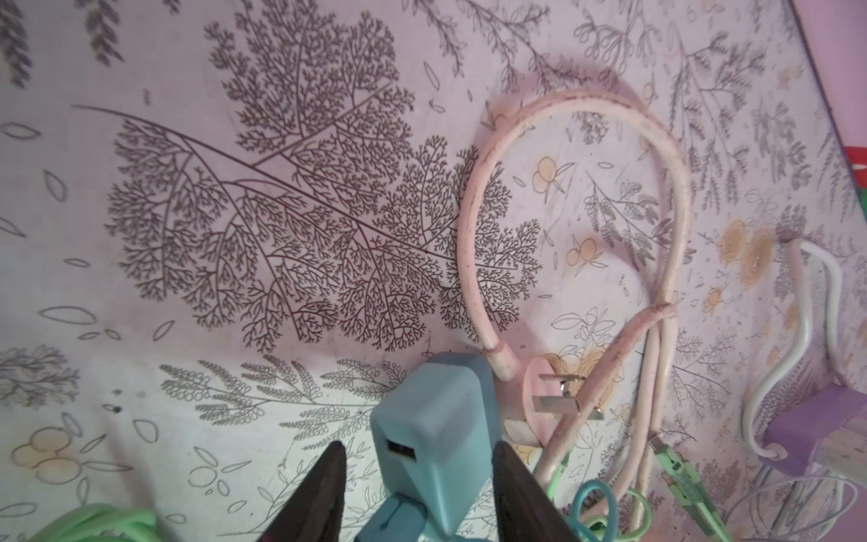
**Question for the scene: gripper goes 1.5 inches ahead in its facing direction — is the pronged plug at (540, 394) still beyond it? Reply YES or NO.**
YES

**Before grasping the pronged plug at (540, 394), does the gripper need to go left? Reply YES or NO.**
NO

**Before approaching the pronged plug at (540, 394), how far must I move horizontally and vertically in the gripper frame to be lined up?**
right 2.4 inches, then down 1.1 inches

